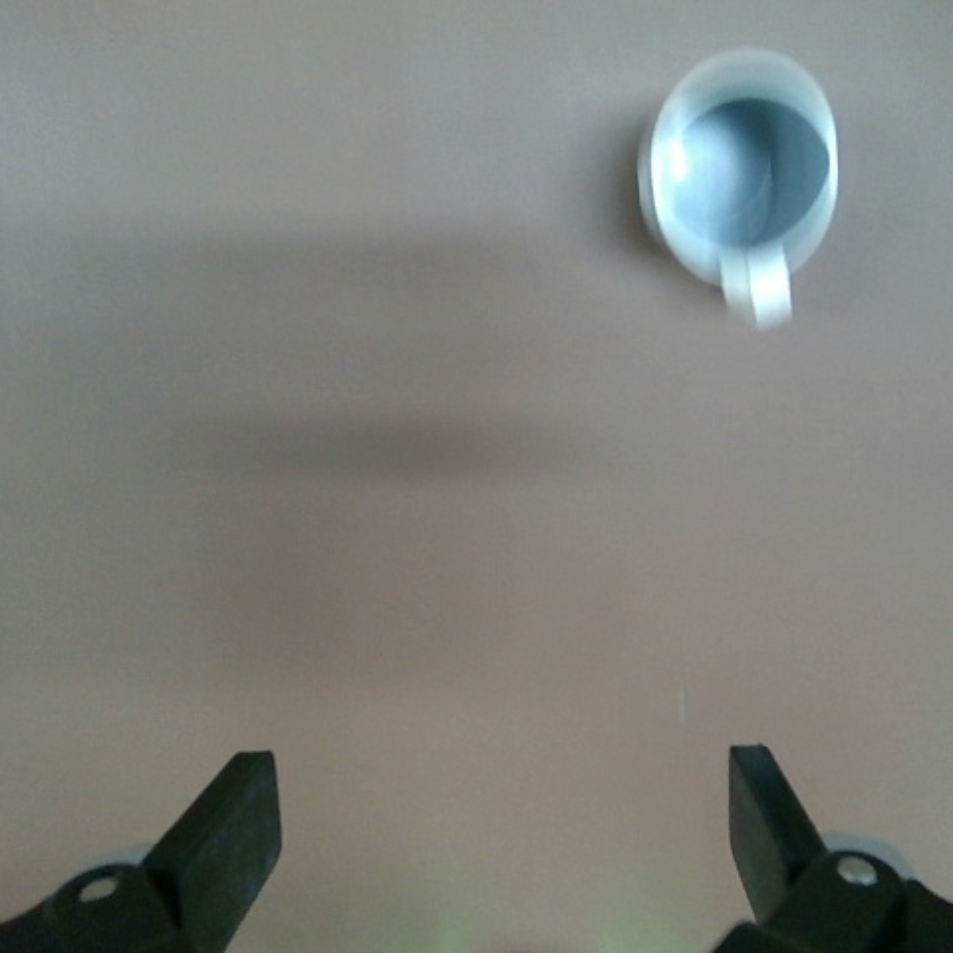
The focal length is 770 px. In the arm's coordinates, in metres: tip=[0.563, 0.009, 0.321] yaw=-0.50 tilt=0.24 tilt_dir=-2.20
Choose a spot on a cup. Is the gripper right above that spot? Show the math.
Cup: pixel (739, 157)
Where the gripper would land: (548, 395)
Offset right in the picture ≈ 0.102 m
Offset up in the picture ≈ 0.132 m
Picture right, in the arm's axes = (cos(yaw), sin(yaw)) = (cos(-0.50), sin(-0.50)) = (0.878, -0.479)
Picture up, in the arm's axes = (-sin(yaw), cos(yaw)) = (0.479, 0.878)
Move = offset right × picture right + offset up × picture up = 0.102 × (0.878, -0.479) + 0.132 × (0.479, 0.878) = (0.153, 0.067) m
Goal = tip + move = (0.563, 0.009) + (0.153, 0.067) = (0.716, 0.076) m
Length of the move = √(0.153² + 0.067²) = 0.167 m
Lined up (within 0.02 m)? 0.167 ≥ 0.02, so no
